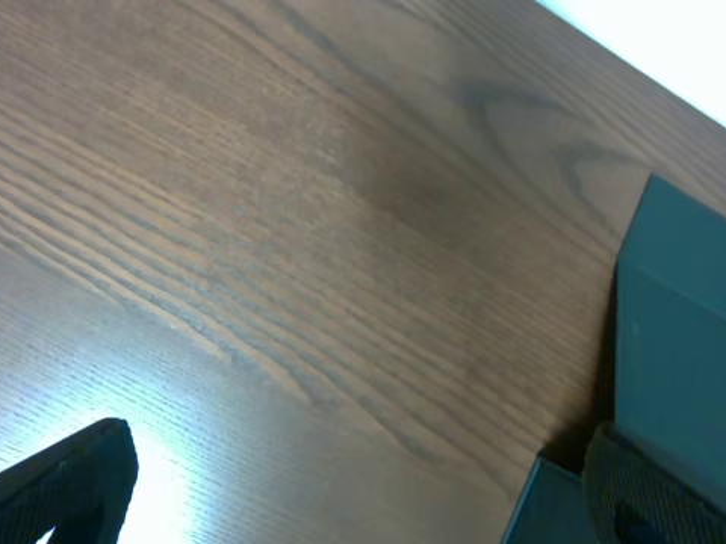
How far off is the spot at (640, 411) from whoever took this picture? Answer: 31.7 cm
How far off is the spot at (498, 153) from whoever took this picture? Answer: 37.3 cm
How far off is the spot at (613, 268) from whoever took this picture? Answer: 38.5 cm
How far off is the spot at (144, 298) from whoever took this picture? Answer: 31.7 cm
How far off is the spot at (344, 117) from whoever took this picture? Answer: 35.1 cm
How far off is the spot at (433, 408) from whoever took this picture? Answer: 34.9 cm
